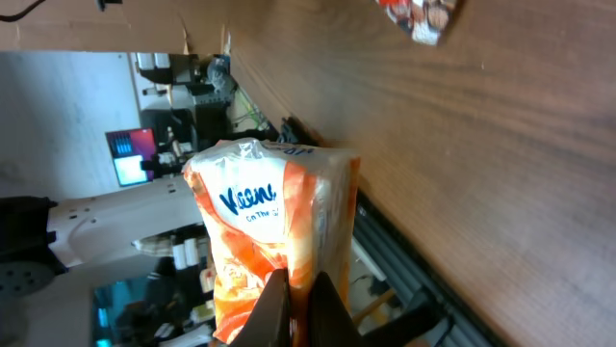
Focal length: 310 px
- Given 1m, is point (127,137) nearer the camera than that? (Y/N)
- N
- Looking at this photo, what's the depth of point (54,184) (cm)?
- 294.7cm
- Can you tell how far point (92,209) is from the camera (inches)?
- 13.9in
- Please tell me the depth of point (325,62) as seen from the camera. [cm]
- 46.5cm
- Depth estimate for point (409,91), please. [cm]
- 33.2cm
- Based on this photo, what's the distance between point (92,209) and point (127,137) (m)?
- 3.004m
